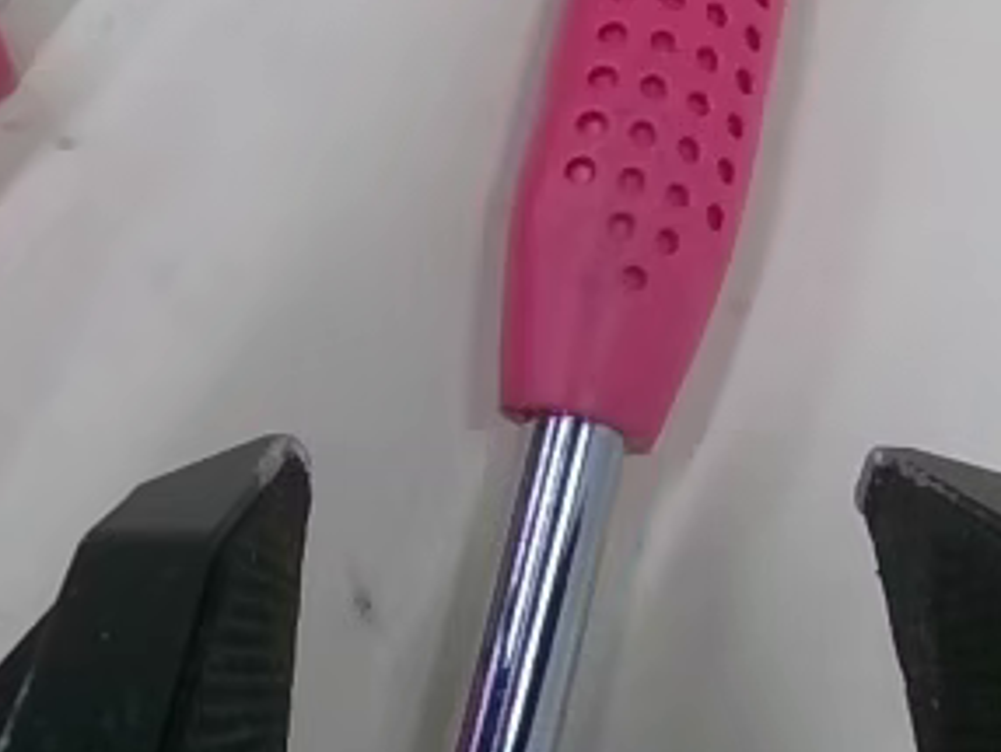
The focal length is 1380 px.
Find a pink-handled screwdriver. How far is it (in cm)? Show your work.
Position in the image: (659, 75)
Endpoints: (509, 272), (706, 320)
Size in the image = sqrt((706 - 509)^2 + (320 - 272)^2) = 203 px
True size: about 1.8 cm
Depth = focal length * true size / size in the image = 1380 * 1.8 / 203 = 12.2 cm
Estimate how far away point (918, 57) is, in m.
0.141
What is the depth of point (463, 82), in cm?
13.9
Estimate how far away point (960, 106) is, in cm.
14.0
